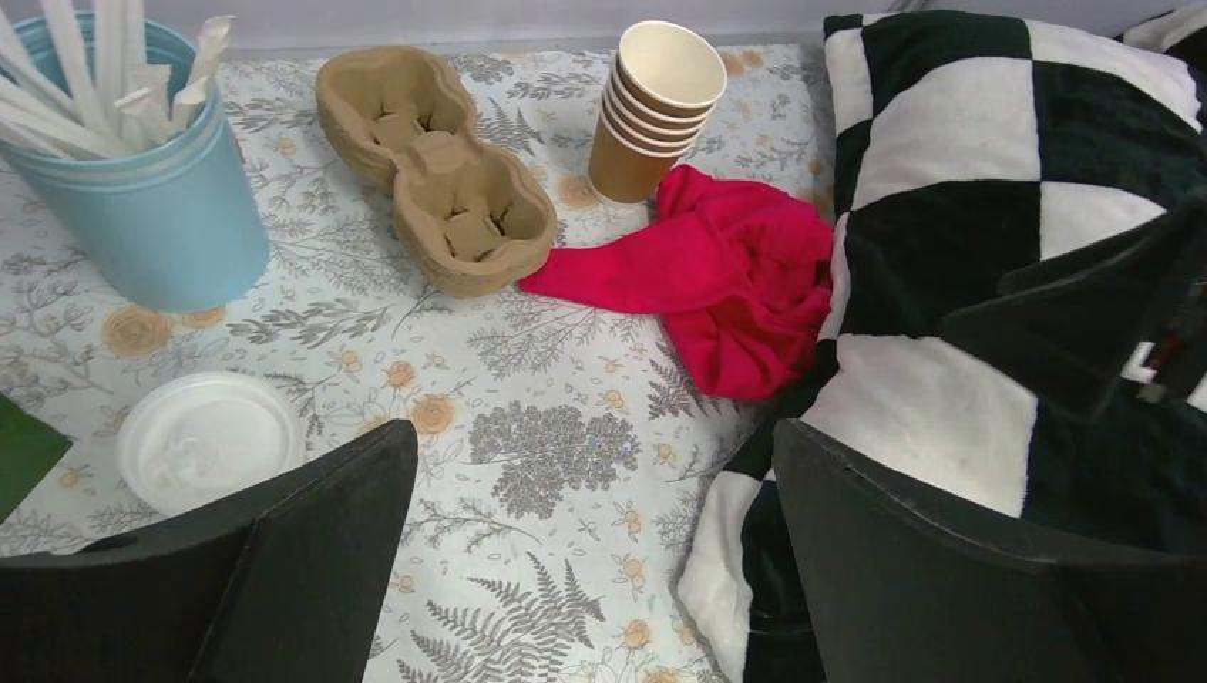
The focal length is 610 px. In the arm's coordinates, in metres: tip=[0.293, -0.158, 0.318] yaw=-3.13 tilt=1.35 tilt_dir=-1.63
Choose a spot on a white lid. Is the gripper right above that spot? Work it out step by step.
White lid: at (211, 437)
Where the gripper would land: (471, 572)
Error right in the picture ≈ -0.167 m
Error up in the picture ≈ 0.068 m
Picture right, in the arm's axes = (cos(yaw), sin(yaw)) = (cos(-3.13), sin(-3.13)) = (-1.000, -0.012)
Picture up, in the arm's axes = (-sin(yaw), cos(yaw)) = (0.012, -1.000)
Move = error right * picture right + error up * picture up = -0.167 * (-1.000, -0.012) + 0.068 * (0.012, -1.000) = (0.168, -0.066) m
Target = tip + move = (0.293, -0.158) + (0.168, -0.066) = (0.461, -0.224) m
Distance to move = sqrt(0.168^2 + (-0.066)^2) = 0.180 m
Lined up (within 0.02 m)? 0.180 >= 0.02, so no
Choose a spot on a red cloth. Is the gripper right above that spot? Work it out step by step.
Red cloth: at (722, 269)
Where the gripper would land: (471, 572)
Error right in the picture ≈ 0.184 m
Error up in the picture ≈ 0.250 m
Picture right, in the arm's axes = (cos(yaw), sin(yaw)) = (cos(-3.13), sin(-3.13)) = (-1.000, -0.012)
Picture up, in the arm's axes = (-sin(yaw), cos(yaw)) = (0.012, -1.000)
Move = error right * picture right + error up * picture up = 0.184 * (-1.000, -0.012) + 0.250 * (0.012, -1.000) = (-0.181, -0.252) m
Target = tip + move = (0.293, -0.158) + (-0.181, -0.252) = (0.112, -0.410) m
Distance to move = sqrt((-0.181)^2 + (-0.252)^2) = 0.310 m
Lined up (within 0.02 m)? 0.310 >= 0.02, so no
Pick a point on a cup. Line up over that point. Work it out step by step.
Cup: at (668, 63)
Where the gripper would land: (471, 572)
Error right in the picture ≈ 0.102 m
Error up in the picture ≈ 0.372 m
Picture right, in the arm's axes = (cos(yaw), sin(yaw)) = (cos(-3.13), sin(-3.13)) = (-1.000, -0.012)
Picture up, in the arm's axes = (-sin(yaw), cos(yaw)) = (0.012, -1.000)
Move = error right * picture right + error up * picture up = 0.102 * (-1.000, -0.012) + 0.372 * (0.012, -1.000) = (-0.098, -0.373) m
Target = tip + move = (0.293, -0.158) + (-0.098, -0.373) = (0.195, -0.531) m
Distance to move = sqrt((-0.098)^2 + (-0.373)^2) = 0.386 m
Lined up before moving (within 0.02 m)? 0.386 >= 0.02, so no
